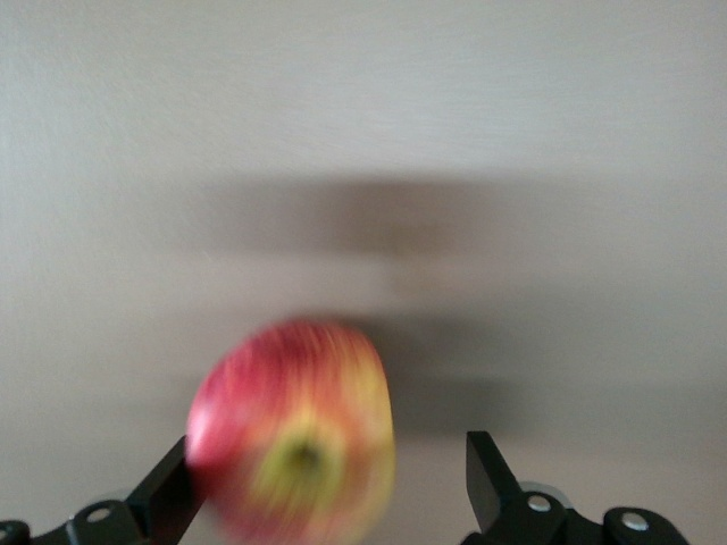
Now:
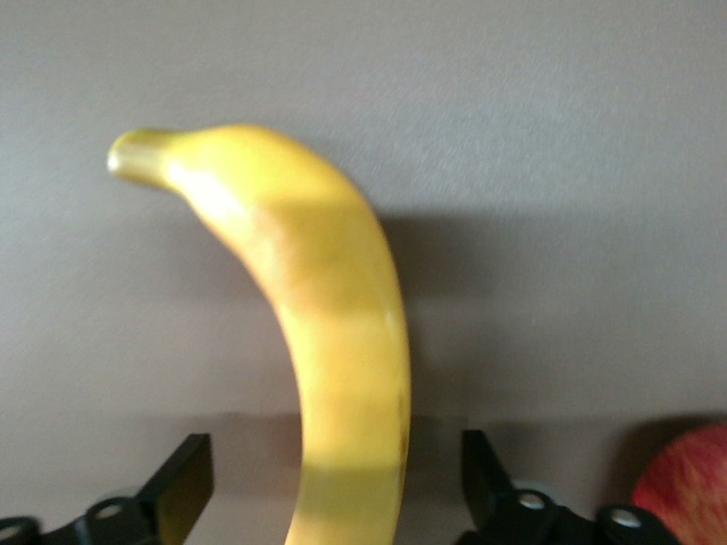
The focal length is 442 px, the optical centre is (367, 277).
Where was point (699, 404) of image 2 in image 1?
[318, 311]
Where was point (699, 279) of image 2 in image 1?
[306, 213]
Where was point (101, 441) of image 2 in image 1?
out of view
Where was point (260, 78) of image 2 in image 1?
out of view
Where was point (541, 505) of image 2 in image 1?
on the gripper
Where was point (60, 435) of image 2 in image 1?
out of view
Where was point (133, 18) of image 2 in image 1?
out of view
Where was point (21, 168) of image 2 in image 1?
out of view
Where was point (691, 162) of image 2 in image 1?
[290, 120]
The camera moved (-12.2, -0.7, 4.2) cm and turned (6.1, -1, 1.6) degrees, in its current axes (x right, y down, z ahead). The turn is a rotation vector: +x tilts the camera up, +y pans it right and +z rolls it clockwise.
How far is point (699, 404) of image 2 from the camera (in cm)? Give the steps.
Match in image 1: (318, 311)
Lens distortion: small
Without the rotation = (318, 311) rotated by (-6.1, 1, -1.6) degrees = (327, 360)
Parallax in x = 327 − 699 = -372 px
Pixels from centre = 327 − 367 = -40 px
Depth = (focal length × move right − pixels from centre × move ahead) / parallax = (442 × (-12.2) − (-40) × 4.2) / (-372) = (-5392.4 − (-168)) / (-372) = -5224.4 / (-372) = 14.0 cm
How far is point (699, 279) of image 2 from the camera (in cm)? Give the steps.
Match in image 1: (306, 213)
Lens distortion: small
Without the rotation = (306, 213) rotated by (-6.1, 1, -1.6) degrees = (313, 262)
Parallax in x = 313 − 699 = -386 px
Pixels from centre = 313 − 367 = -54 px
Depth = (focal length × move right − pixels from centre × move ahead) / parallax = (442 × (-12.2) − (-54) × 4.2) / (-386) = (-5392.4 − (-226.8)) / (-386) = -5165.6 / (-386) = 13.4 cm
